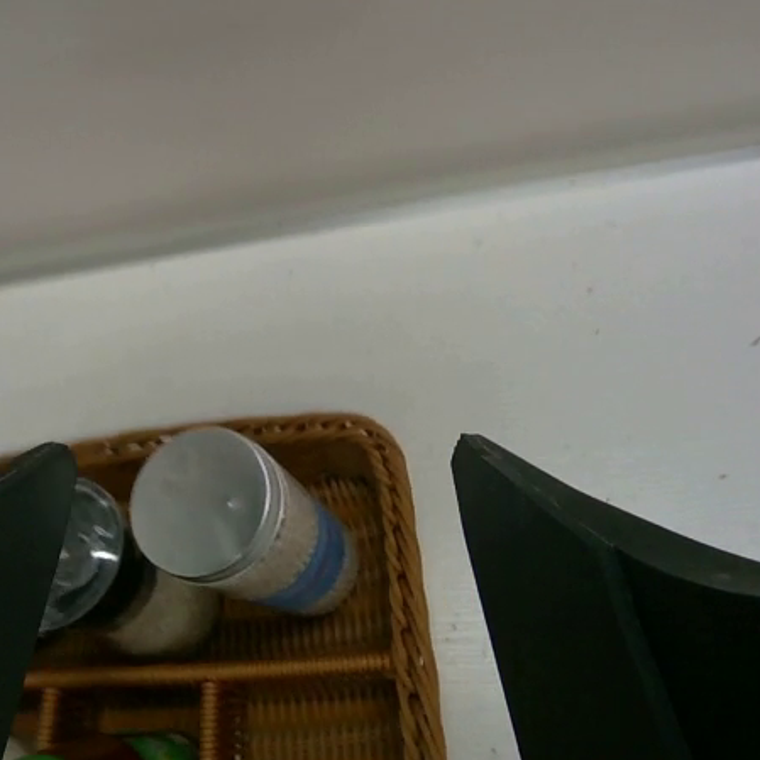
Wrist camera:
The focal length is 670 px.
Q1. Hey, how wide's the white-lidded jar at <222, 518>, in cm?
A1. 5.7cm wide.

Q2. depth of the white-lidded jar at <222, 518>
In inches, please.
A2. About 9.8in from the camera.

